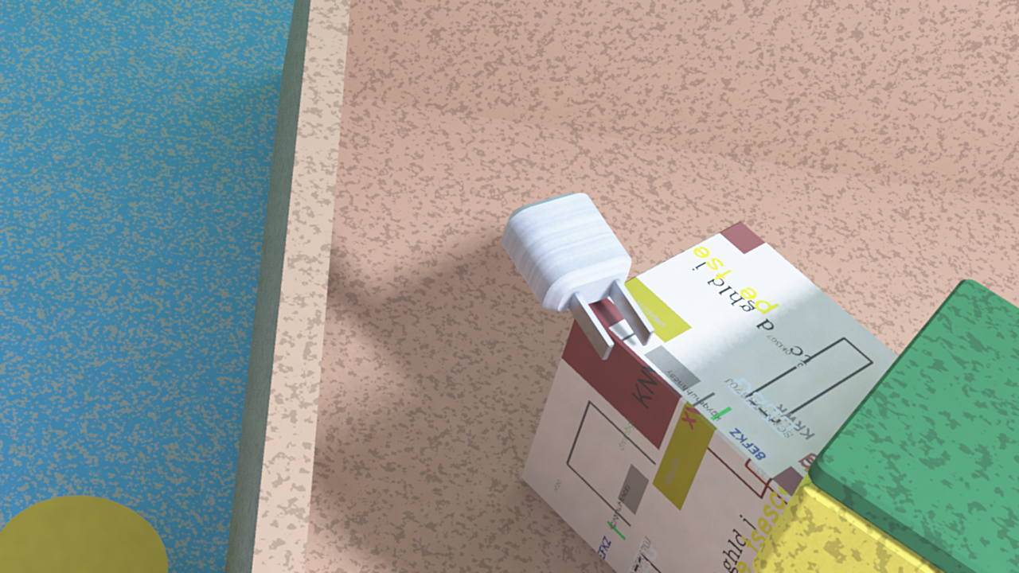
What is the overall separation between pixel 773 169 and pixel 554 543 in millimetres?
195

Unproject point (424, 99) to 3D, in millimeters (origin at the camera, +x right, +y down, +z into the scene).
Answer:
(-29, -63, 690)

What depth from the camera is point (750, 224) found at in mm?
686

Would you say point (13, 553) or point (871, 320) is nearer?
point (13, 553)

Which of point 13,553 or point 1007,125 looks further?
point 1007,125

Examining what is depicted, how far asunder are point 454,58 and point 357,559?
196 millimetres

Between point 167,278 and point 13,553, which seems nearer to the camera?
point 13,553

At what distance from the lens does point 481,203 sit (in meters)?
0.665

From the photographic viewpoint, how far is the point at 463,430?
59.4cm

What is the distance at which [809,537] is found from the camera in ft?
1.436

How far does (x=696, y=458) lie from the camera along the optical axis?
52.4 cm

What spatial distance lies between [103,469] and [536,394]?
0.428 ft

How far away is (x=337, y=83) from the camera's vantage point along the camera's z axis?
0.508 meters

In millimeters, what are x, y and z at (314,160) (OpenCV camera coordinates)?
(-46, -30, 486)

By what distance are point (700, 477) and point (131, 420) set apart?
16.3 cm

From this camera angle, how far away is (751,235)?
0.569 metres

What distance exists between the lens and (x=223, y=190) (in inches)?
25.51
